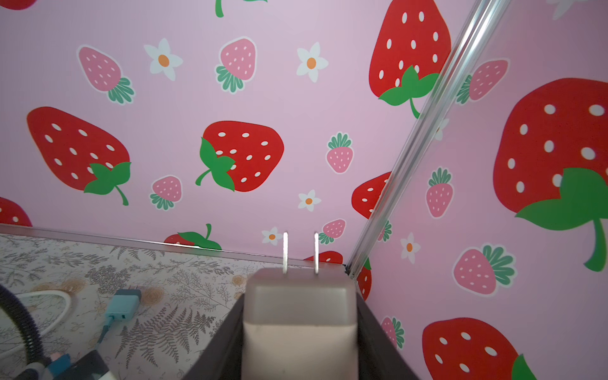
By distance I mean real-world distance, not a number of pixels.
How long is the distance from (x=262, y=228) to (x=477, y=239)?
18.36 inches

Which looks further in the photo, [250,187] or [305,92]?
[250,187]

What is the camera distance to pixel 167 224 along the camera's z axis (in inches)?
21.85

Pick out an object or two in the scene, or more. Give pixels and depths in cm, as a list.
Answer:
- plug (299, 328): 7.3 cm

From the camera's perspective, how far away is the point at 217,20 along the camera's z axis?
375 millimetres

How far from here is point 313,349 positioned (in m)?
0.07

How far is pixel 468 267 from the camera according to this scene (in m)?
0.35

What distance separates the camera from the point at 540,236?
27.4 centimetres

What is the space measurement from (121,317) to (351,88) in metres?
0.61

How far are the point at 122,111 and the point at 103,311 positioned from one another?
0.36 m

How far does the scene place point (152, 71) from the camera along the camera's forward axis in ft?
1.31

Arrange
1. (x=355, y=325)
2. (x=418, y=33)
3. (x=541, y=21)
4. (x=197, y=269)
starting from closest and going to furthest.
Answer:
(x=355, y=325) < (x=541, y=21) < (x=418, y=33) < (x=197, y=269)

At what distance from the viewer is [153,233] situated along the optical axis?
56.3cm

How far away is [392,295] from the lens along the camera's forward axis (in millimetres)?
516

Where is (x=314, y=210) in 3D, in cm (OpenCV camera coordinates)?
(3.9, 6.4, 58.6)

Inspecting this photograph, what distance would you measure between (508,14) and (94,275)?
36.13 inches

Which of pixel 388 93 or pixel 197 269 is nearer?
pixel 388 93

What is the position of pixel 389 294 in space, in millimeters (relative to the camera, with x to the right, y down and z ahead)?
(222, 255, 532)
